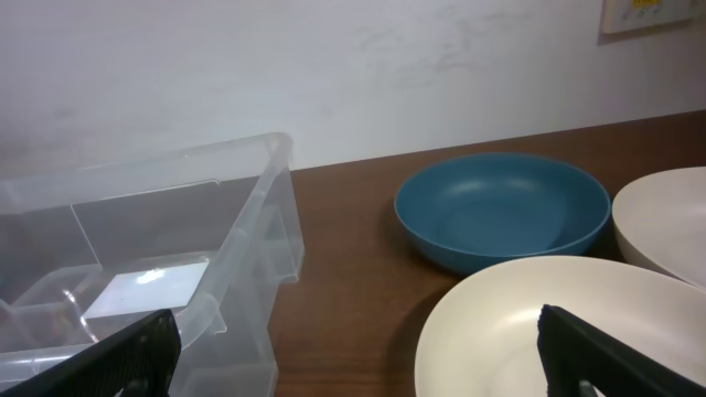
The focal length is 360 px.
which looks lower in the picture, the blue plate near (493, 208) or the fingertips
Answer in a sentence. The fingertips are lower in the picture.
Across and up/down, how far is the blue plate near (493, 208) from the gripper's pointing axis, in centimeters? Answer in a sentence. It's 16.8 centimetres to the right and 11.7 centimetres down in the gripper's frame.
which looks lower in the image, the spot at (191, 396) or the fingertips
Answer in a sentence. The spot at (191, 396) is lower in the image.
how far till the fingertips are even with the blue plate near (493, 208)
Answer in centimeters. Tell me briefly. 30.8 centimetres more.
